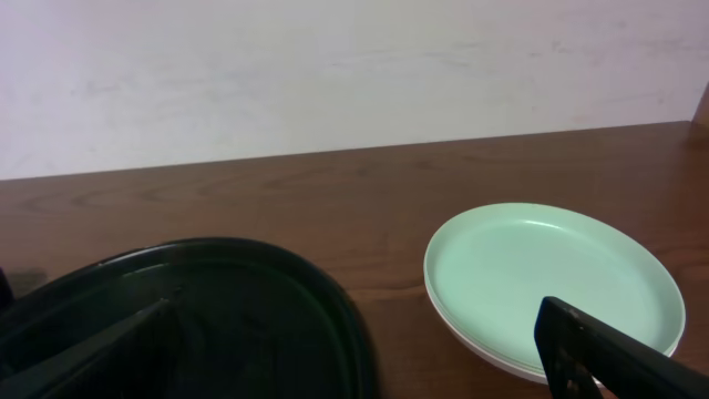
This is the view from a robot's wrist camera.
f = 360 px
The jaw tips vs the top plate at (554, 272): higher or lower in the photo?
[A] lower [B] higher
[A]
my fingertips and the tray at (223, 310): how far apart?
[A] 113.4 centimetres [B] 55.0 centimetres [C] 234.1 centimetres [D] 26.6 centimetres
[D]
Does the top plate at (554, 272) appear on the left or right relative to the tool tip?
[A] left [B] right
[B]
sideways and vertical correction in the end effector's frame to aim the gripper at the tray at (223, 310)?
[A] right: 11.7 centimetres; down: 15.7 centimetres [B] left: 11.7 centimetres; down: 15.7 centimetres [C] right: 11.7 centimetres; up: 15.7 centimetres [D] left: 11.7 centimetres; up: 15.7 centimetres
[B]
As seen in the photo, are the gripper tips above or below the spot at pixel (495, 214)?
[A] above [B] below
[B]
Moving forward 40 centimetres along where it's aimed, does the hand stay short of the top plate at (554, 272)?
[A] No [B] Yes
[A]
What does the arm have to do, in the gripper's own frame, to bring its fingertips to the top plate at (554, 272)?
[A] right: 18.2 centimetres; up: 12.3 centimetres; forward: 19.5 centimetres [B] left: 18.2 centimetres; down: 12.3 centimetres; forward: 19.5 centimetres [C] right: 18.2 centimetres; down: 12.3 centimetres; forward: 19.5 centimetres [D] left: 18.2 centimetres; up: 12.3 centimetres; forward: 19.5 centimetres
[C]
